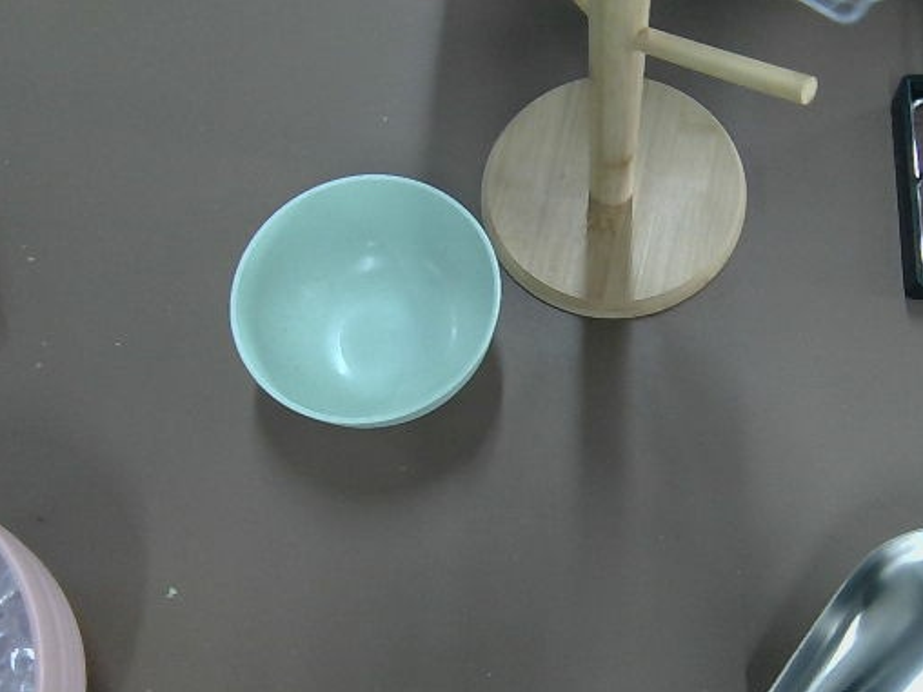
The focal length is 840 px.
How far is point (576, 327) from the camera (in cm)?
46.3
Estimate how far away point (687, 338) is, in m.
0.459
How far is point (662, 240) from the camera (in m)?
0.464
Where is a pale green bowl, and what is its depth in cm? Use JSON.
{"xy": [366, 289], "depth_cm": 46.0}
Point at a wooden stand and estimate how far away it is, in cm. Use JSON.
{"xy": [613, 184], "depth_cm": 45.0}
